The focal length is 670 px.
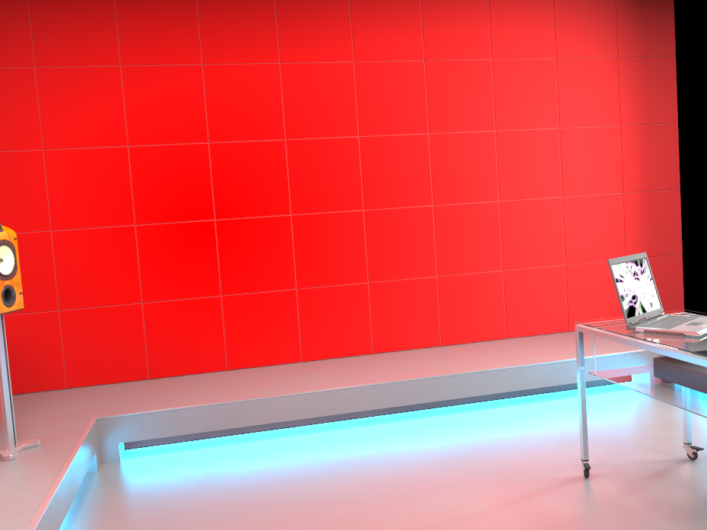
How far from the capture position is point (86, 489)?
3231 millimetres

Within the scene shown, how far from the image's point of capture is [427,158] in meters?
4.69

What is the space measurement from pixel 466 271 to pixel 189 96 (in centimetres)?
222

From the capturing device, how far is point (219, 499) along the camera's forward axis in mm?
3007

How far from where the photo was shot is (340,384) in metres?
3.91

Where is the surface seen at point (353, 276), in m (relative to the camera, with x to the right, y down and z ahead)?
(0.00, 0.08, 4.62)

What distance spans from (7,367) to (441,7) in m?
3.50

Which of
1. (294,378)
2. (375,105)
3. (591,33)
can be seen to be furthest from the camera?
(591,33)

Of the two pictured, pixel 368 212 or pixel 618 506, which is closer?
pixel 618 506

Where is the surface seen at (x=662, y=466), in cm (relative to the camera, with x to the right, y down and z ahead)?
(139, 91, 303)

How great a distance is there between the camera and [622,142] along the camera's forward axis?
502 centimetres

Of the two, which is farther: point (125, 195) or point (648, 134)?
point (648, 134)

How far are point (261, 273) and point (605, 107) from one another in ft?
9.18

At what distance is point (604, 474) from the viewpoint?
2.99 metres

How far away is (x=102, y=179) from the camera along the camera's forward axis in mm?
4235

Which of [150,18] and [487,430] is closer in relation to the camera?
[487,430]

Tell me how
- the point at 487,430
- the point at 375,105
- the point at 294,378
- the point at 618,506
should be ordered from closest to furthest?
the point at 618,506
the point at 487,430
the point at 294,378
the point at 375,105

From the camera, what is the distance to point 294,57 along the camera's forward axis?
4453 millimetres

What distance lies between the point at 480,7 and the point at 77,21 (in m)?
2.67

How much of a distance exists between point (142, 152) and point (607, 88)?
334cm

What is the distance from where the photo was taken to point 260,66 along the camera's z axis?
441cm

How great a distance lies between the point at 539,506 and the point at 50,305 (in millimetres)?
3115

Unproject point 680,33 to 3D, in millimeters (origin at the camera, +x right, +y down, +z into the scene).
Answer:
(2431, -1726, 5008)
